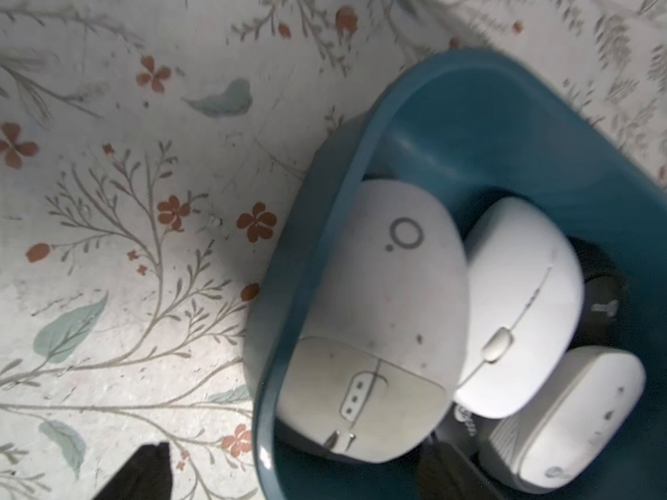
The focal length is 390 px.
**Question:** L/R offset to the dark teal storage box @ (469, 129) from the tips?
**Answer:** right: 7.7 cm

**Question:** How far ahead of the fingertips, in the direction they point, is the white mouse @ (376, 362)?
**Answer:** ~3.0 cm

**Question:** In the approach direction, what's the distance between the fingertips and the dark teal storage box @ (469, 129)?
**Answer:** ~10.7 cm

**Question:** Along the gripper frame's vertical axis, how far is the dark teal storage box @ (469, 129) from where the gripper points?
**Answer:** up: 5.3 cm

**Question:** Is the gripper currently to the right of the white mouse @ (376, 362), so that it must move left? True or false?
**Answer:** false

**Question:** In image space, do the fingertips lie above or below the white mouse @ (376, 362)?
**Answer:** below

